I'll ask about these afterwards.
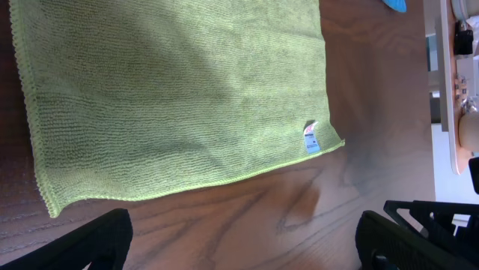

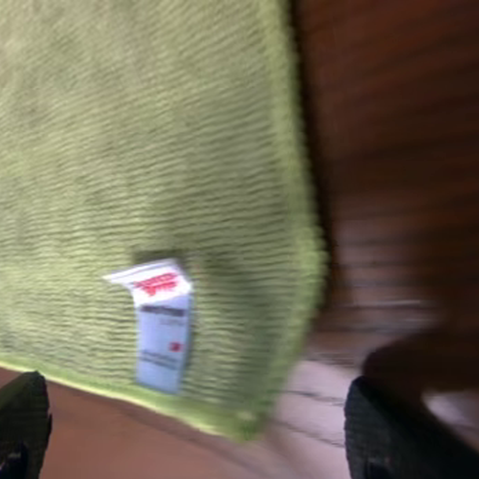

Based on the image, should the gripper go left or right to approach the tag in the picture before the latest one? Right
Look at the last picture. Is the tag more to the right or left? Left
